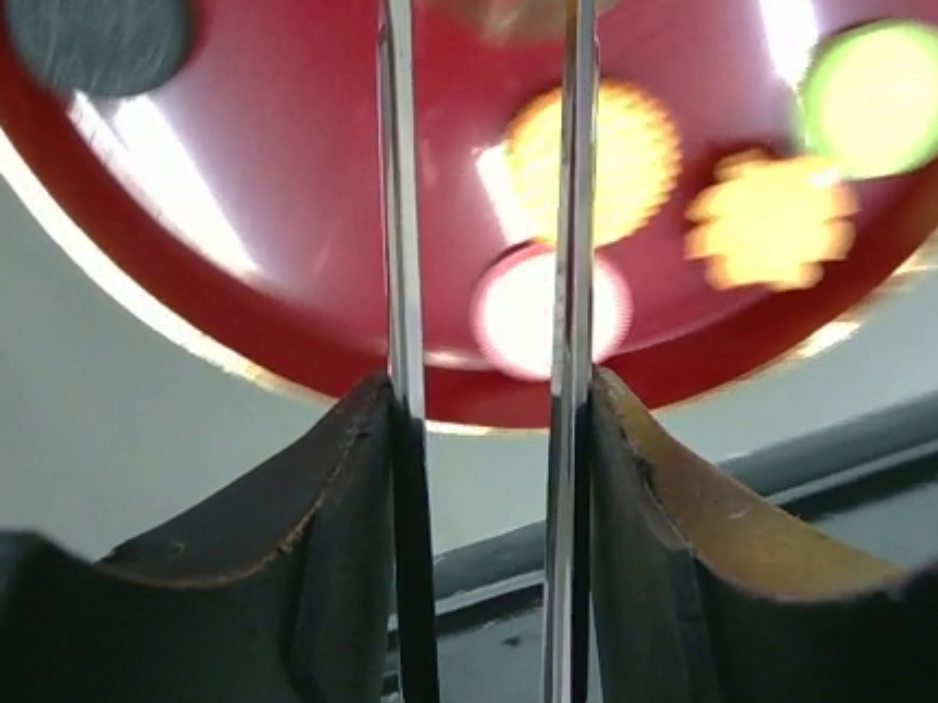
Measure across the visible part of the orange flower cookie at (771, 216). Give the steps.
True span ≈ 3.7 cm
Edges: (768, 284), (775, 162)
Span in the image = √((775 − 768)² + (284 − 162)²) = 122 px
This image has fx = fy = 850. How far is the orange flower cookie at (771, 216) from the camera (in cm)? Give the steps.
Depth = focal length × true span ÷ span in the image = 850 × 3.7 ÷ 122 = 25.8 cm
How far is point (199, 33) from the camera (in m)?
0.230
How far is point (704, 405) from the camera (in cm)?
29.4
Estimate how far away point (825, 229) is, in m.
0.248
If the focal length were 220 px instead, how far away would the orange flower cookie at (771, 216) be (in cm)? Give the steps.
Depth = focal length × true span ÷ span in the image = 220 × 3.7 ÷ 122 = 6.7 cm
